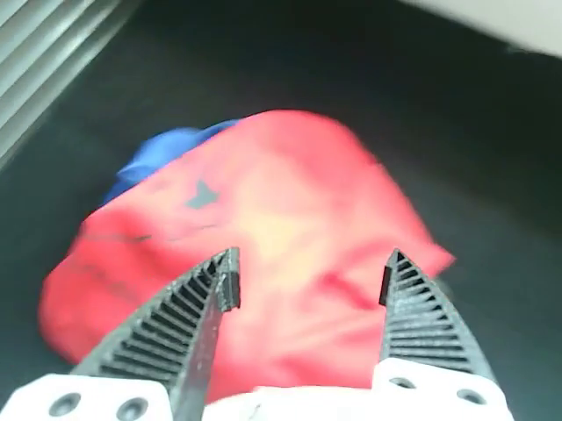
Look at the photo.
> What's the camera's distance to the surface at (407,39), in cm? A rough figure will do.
42 cm.
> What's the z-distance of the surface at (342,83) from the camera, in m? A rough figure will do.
0.41 m.
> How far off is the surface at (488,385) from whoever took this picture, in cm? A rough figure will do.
7 cm.
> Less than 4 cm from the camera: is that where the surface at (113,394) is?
No.
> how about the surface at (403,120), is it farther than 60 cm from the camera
No.
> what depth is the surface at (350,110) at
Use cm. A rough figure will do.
39 cm.
